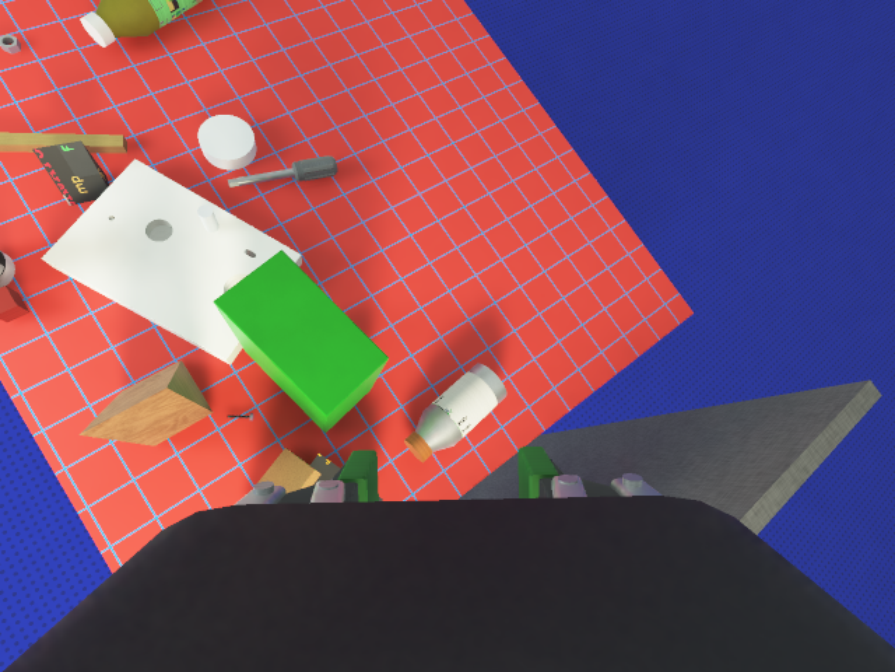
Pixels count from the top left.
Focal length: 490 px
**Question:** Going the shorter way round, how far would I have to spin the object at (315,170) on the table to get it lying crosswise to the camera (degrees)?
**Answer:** 20°

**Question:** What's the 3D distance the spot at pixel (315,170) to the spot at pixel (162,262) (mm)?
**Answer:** 190mm

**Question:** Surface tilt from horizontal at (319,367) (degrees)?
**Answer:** 0°

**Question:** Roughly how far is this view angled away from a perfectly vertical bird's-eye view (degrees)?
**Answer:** 21°

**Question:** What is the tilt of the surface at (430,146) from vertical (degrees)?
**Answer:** 90°

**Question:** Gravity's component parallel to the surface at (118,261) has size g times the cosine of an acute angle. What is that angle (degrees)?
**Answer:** 90°

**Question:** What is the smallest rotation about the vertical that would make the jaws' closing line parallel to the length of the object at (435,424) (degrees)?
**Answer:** 41°

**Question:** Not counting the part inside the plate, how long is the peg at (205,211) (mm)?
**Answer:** 32mm

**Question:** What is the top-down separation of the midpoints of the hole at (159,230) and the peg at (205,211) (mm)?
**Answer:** 49mm

